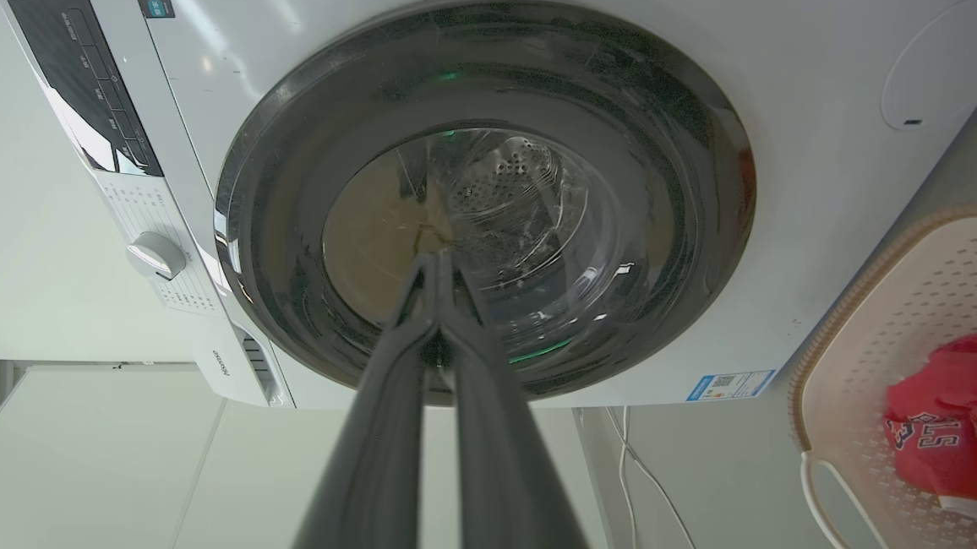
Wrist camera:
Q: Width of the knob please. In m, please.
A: Around 0.058 m, I'd say.
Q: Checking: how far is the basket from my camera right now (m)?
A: Around 0.421 m.
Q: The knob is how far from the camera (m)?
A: It's about 0.464 m away.
